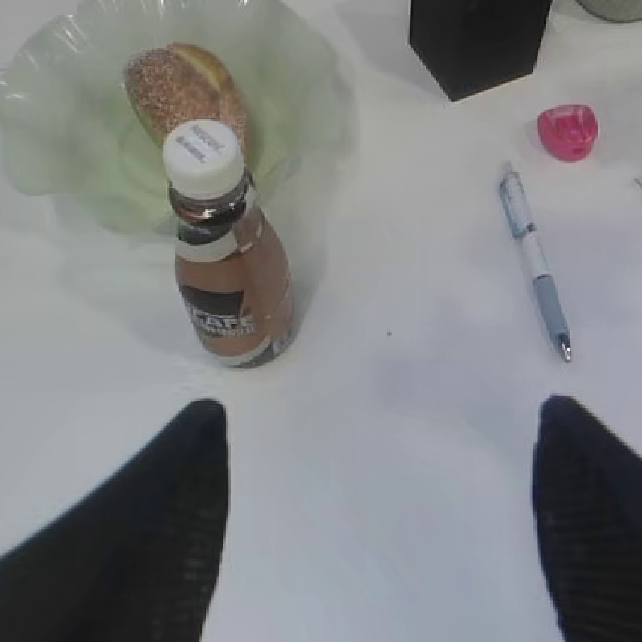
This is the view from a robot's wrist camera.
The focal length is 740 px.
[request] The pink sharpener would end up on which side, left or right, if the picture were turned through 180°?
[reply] left
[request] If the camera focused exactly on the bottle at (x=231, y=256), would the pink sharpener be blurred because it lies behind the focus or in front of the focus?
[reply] behind the focus
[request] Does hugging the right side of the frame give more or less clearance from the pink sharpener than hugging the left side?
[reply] less
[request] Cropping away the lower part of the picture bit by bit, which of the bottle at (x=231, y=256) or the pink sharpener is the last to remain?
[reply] the pink sharpener
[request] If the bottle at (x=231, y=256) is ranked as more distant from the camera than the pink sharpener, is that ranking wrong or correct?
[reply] wrong
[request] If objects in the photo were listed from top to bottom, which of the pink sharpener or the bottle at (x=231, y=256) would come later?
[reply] the bottle
